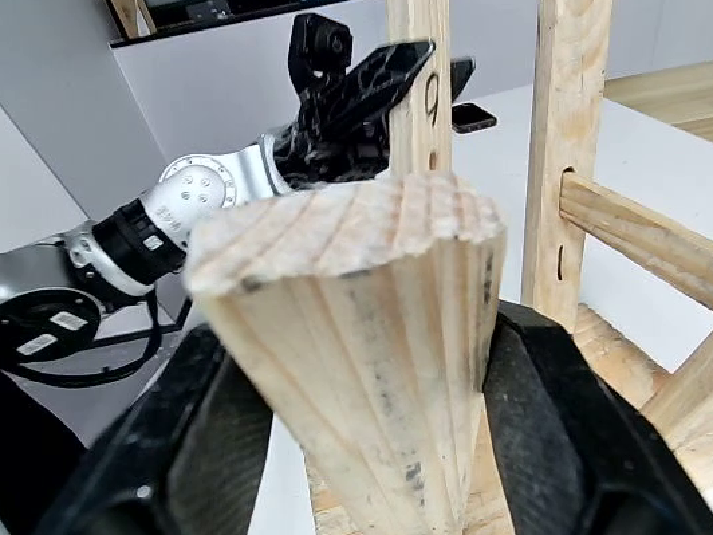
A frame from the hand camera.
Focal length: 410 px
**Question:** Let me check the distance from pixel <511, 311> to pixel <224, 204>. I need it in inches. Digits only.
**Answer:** 11.0

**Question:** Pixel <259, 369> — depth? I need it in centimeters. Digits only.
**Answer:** 6.6

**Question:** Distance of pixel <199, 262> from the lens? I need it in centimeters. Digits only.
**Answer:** 6.2

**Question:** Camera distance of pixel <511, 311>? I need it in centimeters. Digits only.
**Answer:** 7.9

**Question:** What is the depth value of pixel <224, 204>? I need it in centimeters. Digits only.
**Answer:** 31.9

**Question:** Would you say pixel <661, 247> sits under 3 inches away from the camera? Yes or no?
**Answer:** No

